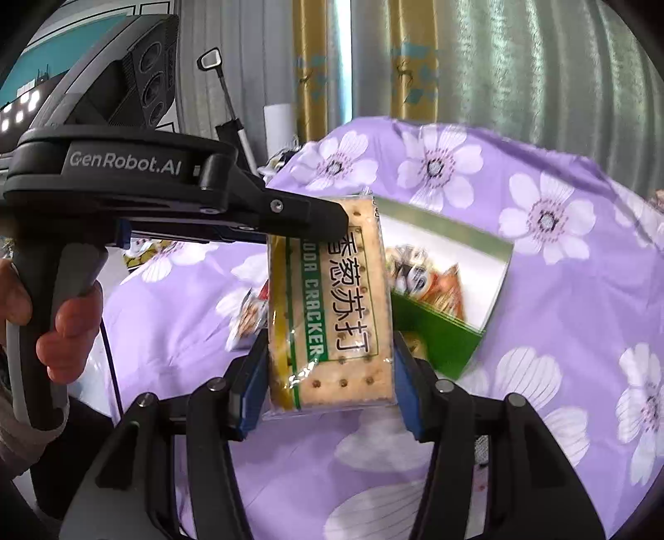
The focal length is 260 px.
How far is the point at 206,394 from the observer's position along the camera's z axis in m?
0.066

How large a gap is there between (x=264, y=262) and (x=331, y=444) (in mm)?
284

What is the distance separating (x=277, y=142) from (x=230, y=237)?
3.911 feet

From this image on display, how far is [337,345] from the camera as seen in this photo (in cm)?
10.2

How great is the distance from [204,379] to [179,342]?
2.55 inches

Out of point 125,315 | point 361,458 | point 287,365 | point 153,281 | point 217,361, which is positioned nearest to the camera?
point 287,365

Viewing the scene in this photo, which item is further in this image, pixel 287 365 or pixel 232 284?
pixel 232 284

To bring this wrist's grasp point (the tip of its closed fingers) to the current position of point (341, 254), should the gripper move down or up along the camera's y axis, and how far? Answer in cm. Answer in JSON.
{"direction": "up", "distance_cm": 4.4}

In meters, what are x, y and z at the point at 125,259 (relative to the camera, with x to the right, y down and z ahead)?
(-0.764, -0.044, 0.708)

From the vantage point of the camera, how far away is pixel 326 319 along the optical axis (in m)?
0.105

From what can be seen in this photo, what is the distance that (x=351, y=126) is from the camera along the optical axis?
68.3 cm

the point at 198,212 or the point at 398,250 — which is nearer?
the point at 198,212

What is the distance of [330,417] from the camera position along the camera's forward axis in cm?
19.0

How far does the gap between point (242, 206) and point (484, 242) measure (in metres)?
0.339

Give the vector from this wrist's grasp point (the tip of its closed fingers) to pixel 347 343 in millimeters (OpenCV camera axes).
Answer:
(5, -7, -26)

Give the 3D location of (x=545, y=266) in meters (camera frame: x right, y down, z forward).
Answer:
(0.381, -0.008, 0.339)

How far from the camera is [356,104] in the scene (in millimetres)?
963

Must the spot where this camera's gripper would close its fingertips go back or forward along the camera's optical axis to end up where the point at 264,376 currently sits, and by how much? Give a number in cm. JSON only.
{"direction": "back", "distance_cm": 3.8}

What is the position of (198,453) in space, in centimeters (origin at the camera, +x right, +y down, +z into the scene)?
(-3.3, 4.4, 4.3)

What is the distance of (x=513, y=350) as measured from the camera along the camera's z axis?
0.730 ft

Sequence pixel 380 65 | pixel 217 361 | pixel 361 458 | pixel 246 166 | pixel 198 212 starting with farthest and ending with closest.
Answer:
1. pixel 246 166
2. pixel 380 65
3. pixel 217 361
4. pixel 361 458
5. pixel 198 212

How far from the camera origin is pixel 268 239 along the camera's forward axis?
117 millimetres

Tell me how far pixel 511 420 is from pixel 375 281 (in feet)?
0.262

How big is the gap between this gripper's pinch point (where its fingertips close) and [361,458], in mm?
114

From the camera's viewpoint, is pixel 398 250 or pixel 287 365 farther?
pixel 398 250

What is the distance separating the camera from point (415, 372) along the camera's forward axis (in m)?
0.082

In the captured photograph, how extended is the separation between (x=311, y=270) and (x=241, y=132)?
1435mm
